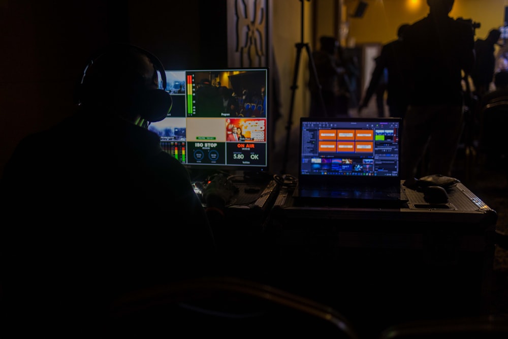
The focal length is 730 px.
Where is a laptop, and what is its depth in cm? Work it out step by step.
Position in the image: (350, 162)
Endpoints: (299, 162), (400, 162)
Size in the image = 400 - 299 = 101 px
Physical size ≈ 33.2 cm
Distance from the camera = focal length · physical size / size in the image = 730 · 33.2 / 101 = 240.0 cm
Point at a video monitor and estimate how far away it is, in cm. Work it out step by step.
Position in the image: (216, 119)
Endpoints: (151, 123), (266, 129)
Size in the image = √((266 - 151)² + (129 - 123)²) = 115 px
Physical size ≈ 40.5 cm
Distance from the camera = focal length · physical size / size in the image = 730 · 40.5 / 115 = 257.1 cm
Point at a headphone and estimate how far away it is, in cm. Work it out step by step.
Position in the image: (125, 90)
Endpoints: (85, 68), (172, 104)
Size in the image = √((172 - 85)² + (104 - 68)²) = 94 px
Physical size ≈ 24.0 cm
Distance from the camera = focal length · physical size / size in the image = 730 · 24.0 / 94 = 186.4 cm
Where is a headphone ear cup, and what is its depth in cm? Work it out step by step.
Position in the image: (153, 104)
Endpoints: (132, 109), (172, 101)
Size in the image = √((172 - 132)² + (109 - 101)²) = 41 px
Physical size ≈ 10.6 cm
Distance from the camera = focal length · physical size / size in the image = 730 · 10.6 / 41 = 188.7 cm
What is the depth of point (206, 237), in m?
1.756
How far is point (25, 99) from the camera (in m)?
2.573
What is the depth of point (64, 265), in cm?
167.6
